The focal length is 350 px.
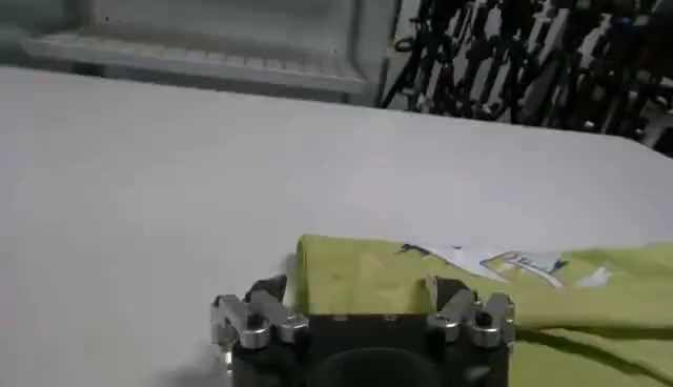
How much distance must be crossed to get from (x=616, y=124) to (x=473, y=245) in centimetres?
144.9

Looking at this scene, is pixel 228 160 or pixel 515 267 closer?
pixel 515 267

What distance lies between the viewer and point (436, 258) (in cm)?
28.1

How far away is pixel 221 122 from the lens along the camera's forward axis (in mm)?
466

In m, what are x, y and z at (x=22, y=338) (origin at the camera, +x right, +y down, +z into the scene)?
(-0.165, 0.073, 0.181)

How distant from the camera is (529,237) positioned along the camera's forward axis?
0.343 metres

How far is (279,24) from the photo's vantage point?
128.2cm

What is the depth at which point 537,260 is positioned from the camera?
0.986ft

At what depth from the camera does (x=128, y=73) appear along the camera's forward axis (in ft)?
4.075

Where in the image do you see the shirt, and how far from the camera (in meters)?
[363,279], 0.242 meters

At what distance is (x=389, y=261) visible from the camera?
264 mm

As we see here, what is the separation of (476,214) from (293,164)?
8.12 inches

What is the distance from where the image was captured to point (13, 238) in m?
0.237

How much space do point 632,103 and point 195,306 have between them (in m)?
1.662

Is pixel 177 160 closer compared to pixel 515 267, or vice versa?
pixel 515 267

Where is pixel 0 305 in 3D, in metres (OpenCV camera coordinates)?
(-0.190, 0.060, 0.195)

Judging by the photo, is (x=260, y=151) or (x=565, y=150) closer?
(x=260, y=151)

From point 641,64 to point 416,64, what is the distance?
0.858 metres
